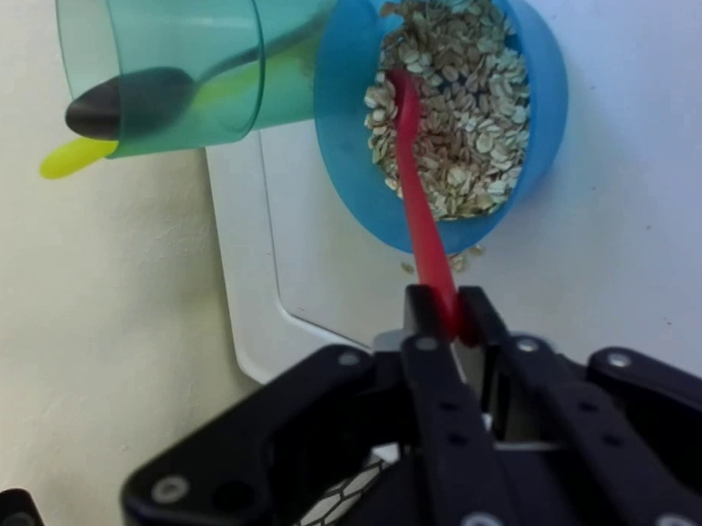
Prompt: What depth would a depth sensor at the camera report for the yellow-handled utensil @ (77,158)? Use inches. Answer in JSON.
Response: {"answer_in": 8.5}

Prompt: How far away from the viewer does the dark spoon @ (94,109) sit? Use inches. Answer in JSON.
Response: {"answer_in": 7.9}

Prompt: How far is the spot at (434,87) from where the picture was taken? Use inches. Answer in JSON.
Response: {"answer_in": 9.9}

